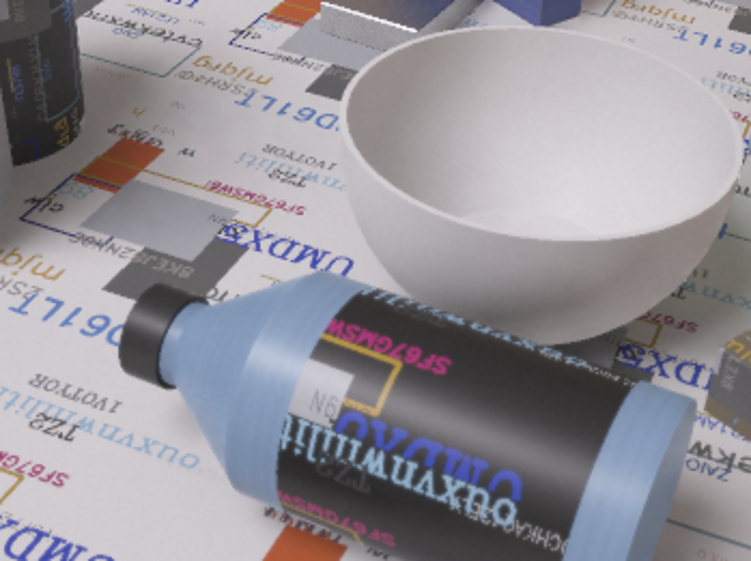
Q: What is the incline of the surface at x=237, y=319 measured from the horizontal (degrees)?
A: 38
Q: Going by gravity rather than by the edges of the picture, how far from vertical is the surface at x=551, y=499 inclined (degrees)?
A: 40
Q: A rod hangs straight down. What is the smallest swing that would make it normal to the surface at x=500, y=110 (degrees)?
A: 70
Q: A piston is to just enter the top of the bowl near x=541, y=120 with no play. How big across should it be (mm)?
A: 132
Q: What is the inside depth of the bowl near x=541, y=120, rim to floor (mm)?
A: 65
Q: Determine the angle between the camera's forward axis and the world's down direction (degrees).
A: 52
